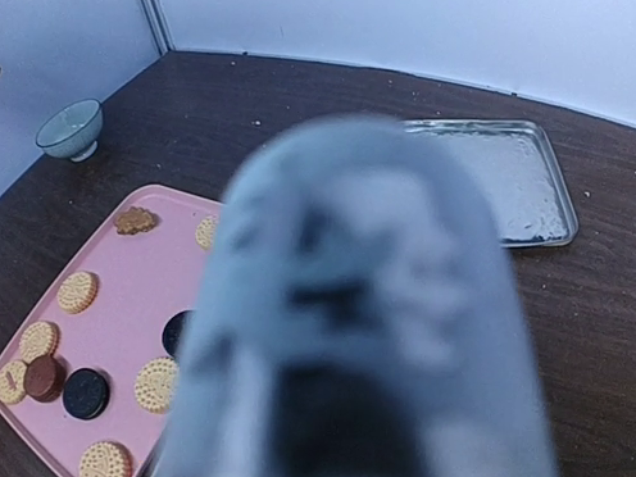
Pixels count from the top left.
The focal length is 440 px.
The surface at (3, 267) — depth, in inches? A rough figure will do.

The surface at (3, 267) sits about 18 inches away.

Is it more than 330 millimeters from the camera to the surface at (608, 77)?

Yes

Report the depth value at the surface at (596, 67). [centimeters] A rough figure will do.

About 45 centimeters.

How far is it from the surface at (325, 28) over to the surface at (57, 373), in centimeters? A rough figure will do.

The distance is about 59 centimeters.

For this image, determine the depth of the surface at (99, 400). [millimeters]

Close to 320 millimeters.

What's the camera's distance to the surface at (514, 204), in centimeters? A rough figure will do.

Its depth is about 40 centimeters.

